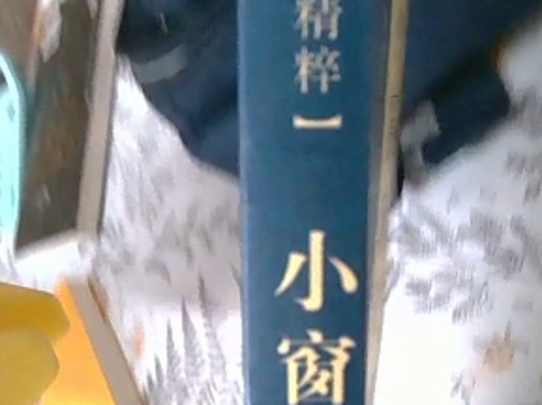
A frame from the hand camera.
Estimate how far from the lens the point at column 117, row 312 is. (Unit: mm) Answer in JSON. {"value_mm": 441}
Depth estimate for the point at column 156, row 351, please. (Unit: mm) Answer in JSON. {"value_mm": 391}
Camera distance of the point at column 541, row 280, in mm? Answer in JSON. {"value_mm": 208}
Estimate depth: the point at column 454, row 36. (Unit: mm) Answer in JSON. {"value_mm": 219}
Check: the point at column 15, row 105 nearer than 400 mm to camera? Answer in JSON. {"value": false}
So how far away from us is the point at column 475, row 390 in this picture, in mm? Answer in JSON. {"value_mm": 219}
Quick one: depth of the point at column 451, row 214, in mm? Answer in JSON. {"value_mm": 240}
